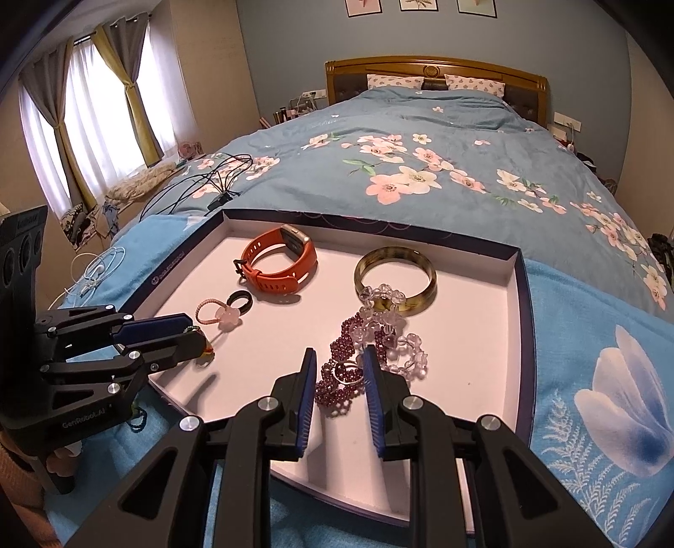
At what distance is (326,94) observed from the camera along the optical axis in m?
1.834

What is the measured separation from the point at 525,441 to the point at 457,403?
4.8cm

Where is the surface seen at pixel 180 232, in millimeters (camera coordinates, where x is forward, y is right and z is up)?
(299, -215, 81)

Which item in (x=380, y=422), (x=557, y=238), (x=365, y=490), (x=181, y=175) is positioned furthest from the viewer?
(x=181, y=175)

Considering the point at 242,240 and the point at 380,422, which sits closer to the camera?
the point at 380,422

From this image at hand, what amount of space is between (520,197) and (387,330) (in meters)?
0.524

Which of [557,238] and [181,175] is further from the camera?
[181,175]

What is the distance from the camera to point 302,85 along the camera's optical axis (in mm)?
1858

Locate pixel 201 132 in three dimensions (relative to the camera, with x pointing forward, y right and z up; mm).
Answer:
(1797, -1260, 1468)

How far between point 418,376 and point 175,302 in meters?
0.217

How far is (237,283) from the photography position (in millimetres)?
215

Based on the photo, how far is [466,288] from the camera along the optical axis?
178 millimetres

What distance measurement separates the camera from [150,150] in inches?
64.12

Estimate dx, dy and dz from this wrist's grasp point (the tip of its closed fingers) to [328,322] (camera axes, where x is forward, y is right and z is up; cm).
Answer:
(4.5, -0.8, 1.6)

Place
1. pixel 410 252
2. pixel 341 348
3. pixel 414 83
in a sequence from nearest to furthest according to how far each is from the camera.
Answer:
pixel 341 348 → pixel 410 252 → pixel 414 83

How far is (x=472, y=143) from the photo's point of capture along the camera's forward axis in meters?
0.707

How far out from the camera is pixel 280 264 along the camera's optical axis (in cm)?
22.4

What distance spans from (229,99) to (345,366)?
9.228 feet

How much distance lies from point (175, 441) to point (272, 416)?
0.107ft

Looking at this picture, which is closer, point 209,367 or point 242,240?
point 209,367

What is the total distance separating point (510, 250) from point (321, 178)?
375 millimetres

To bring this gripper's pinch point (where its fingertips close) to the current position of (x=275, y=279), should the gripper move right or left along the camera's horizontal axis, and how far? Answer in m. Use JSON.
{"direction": "left", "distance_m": 0.047}

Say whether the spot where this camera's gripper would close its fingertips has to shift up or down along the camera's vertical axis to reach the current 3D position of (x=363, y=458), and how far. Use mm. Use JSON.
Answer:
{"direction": "down", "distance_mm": 48}

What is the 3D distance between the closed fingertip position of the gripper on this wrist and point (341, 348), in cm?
2.9

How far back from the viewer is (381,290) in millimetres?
169

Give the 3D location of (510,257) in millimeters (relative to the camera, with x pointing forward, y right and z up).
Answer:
(165, 131, 26)

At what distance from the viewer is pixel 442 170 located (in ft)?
1.586
